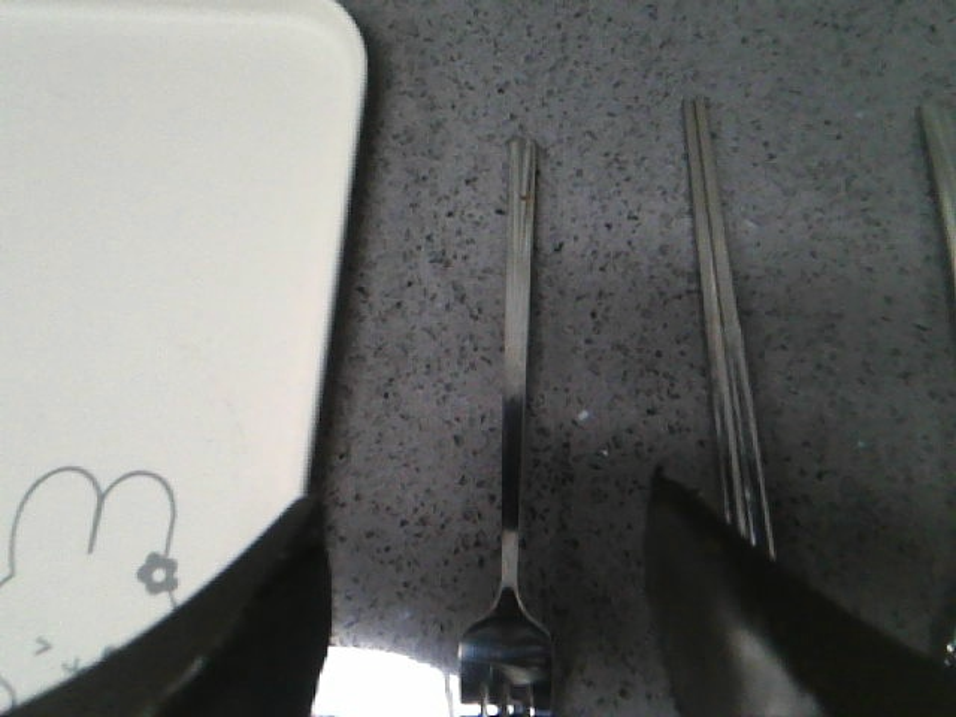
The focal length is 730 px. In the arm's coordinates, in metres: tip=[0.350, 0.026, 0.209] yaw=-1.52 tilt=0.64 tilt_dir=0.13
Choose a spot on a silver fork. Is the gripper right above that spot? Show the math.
Silver fork: pixel (505, 653)
Going straight down, the gripper lands at: (510, 546)
Offset right in the picture ~ -0.002 m
Offset up in the picture ~ -0.026 m
Picture right, in the arm's axes = (cos(yaw), sin(yaw)) = (cos(-1.52), sin(-1.52)) = (0.051, -0.999)
Picture up, in the arm's axes = (-sin(yaw), cos(yaw)) = (0.999, 0.051)
Move = offset right * picture right + offset up * picture up = -0.002 * (0.051, -0.999) + (-0.026) * (0.999, 0.051) = (-0.026, 0.001) m
New position = tip + move = (0.350, 0.026) + (-0.026, 0.001) = (0.324, 0.027) m
Distance to move = sqrt((-0.026)**2 + 0.001**2) = 0.026 m
Lined up (within 0.02 m)? 0.026 >= 0.02, so no
